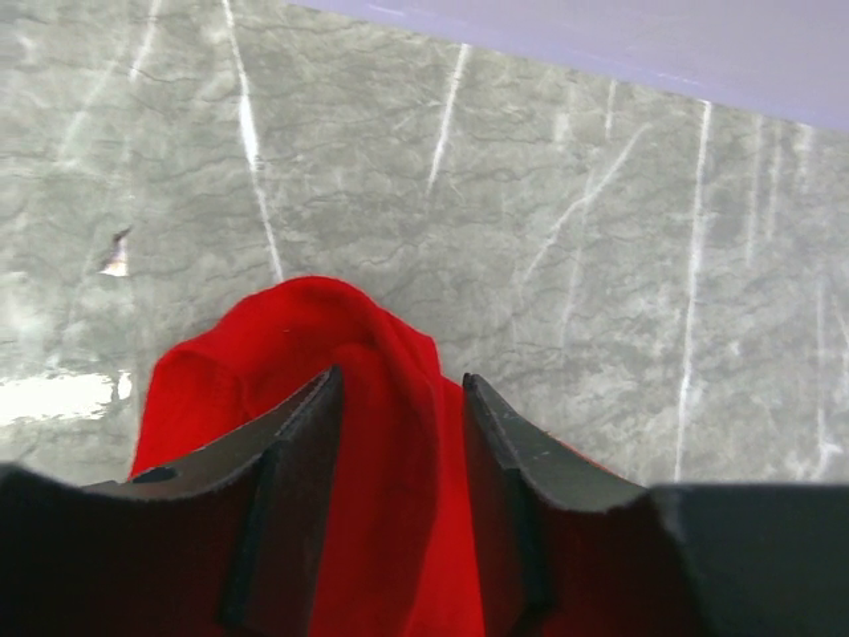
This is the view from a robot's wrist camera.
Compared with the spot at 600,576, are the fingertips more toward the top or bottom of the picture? Top.
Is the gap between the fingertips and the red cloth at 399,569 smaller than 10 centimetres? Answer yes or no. Yes.
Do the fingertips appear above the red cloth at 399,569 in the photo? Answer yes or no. Yes.
